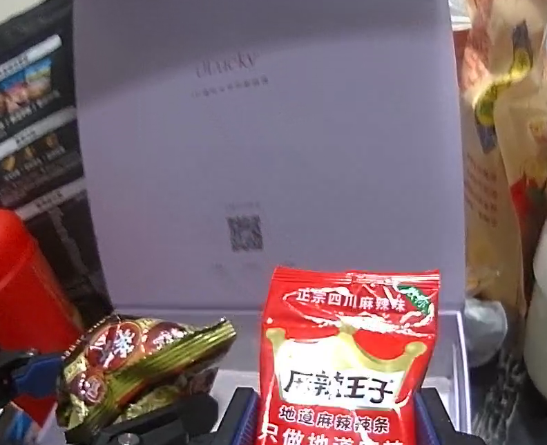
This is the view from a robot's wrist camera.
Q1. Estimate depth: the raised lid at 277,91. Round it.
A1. It's 20 centimeters away.

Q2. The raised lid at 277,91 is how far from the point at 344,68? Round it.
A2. Around 3 centimeters, point to point.

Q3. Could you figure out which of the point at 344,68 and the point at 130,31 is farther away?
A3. That would be the point at 130,31.

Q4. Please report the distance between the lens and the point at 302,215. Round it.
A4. Roughly 21 centimeters.

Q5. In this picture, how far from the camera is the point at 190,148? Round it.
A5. Its depth is about 23 centimeters.

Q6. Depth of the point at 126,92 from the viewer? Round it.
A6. 24 centimeters from the camera.

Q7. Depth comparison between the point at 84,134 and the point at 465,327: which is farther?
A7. I'd go with the point at 84,134.

